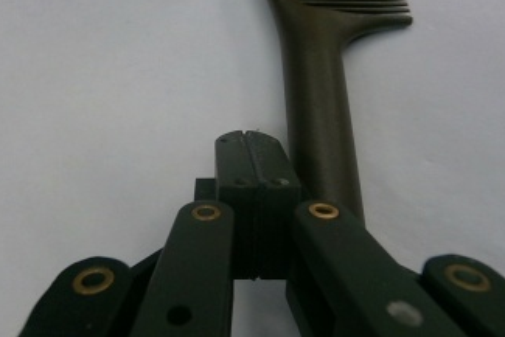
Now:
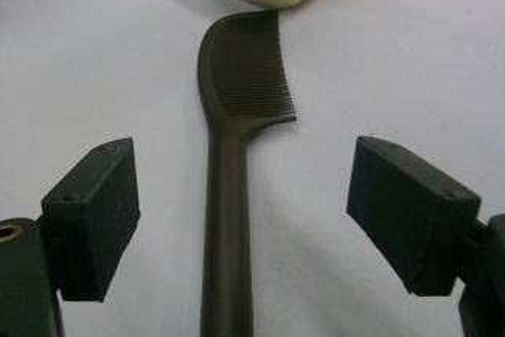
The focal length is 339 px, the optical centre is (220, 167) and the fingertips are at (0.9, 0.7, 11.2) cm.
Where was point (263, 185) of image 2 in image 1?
[367, 113]
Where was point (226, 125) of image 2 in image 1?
[306, 23]
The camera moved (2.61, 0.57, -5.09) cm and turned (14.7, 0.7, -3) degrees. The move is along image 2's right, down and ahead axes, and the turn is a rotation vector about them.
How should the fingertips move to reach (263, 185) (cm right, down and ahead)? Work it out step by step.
Match in image 1: (367, 113)
Lens distortion: small
With the camera's turn undone = (367, 113) rotated by (-14.7, -0.7, 3) degrees = (362, 208)
Parallax in x = 362 − 263 = 99 px
Pixels from centre = 362 − 220 = 142 px
Depth = (focal length × move right − pixels from centre × move ahead) / parallax = (339 × 2.61 − 142 × (-5.09)) / 99 = (884.79 − (-722.78)) / 99 = 1607.57 / 99 = 16.2 cm
Right of the camera = (x − centre x) × depth / focal length = (263 − 220) × 16.2 / 339 = 2.1 cm
Down from the camera = (y − centre y) × depth / focal length = (185 − 167) × 16.2 / 339 = 0.9 cm
From the fingertips = (right, down, depth) − fingertips = (2.1, 0.9, 16.2) − (0.9, 0.7, 11.2) = (1.2, 0.2, 5.0) cm
Between the fingers? no
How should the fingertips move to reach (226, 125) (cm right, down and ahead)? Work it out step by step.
Match in image 1: (306, 23)
Lens distortion: small
With the camera's turn undone = (306, 23) rotated by (-14.7, -0.7, 3) degrees = (301, 122)
Parallax in x = 301 − 226 = 75 px
Pixels from centre = 301 − 220 = 81 px
Depth = (focal length × move right − pixels from centre × move ahead) / parallax = (339 × 2.61 − 81 × (-5.09)) / 75 = (884.79 − (-412.29)) / 75 = 1297.08 / 75 = 17.3 cm
Right of the camera = (x − centre x) × depth / focal length = (226 − 220) × 17.3 / 339 = 0.3 cm
Down from the camera = (y − centre y) × depth / focal length = (125 − 167) × 17.3 / 339 = -2.1 cm
From the fingertips = (right, down, depth) − fingertips = (0.3, -2.1, 17.3) − (0.9, 0.7, 11.2) = (-0.6, -2.8, 6.1) cm
Between the fingers? no
